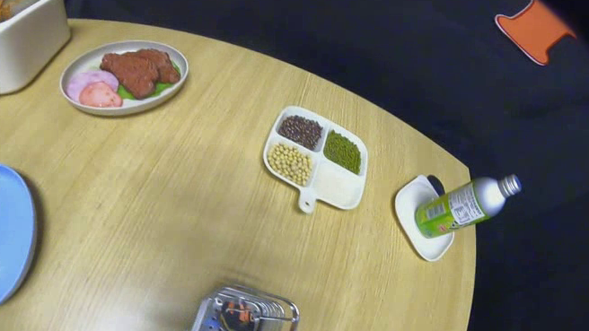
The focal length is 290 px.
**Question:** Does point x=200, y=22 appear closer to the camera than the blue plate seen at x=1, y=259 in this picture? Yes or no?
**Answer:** no

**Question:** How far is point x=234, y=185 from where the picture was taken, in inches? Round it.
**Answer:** 14 in

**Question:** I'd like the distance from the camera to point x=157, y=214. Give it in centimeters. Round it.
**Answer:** 30 cm

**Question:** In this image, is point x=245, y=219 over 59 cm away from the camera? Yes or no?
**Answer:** no

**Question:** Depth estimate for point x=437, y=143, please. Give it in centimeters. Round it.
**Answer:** 72 cm

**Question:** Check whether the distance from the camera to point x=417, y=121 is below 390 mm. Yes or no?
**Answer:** no

